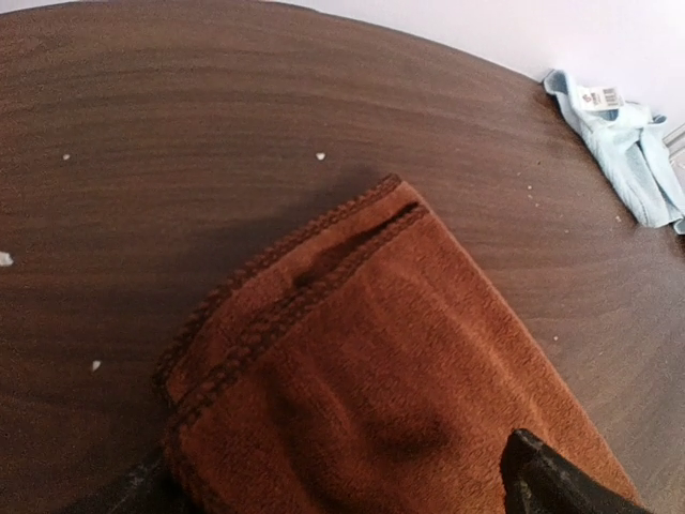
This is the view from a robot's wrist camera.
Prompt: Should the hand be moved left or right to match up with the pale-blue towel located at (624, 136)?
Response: right

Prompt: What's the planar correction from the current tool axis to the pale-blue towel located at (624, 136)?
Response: 11.8 in to the right; 3.7 in up

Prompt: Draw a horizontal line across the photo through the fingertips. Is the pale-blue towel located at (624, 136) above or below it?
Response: above

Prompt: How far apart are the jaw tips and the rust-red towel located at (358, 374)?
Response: approx. 1.1 in

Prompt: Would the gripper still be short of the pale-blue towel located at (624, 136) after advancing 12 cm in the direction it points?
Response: yep

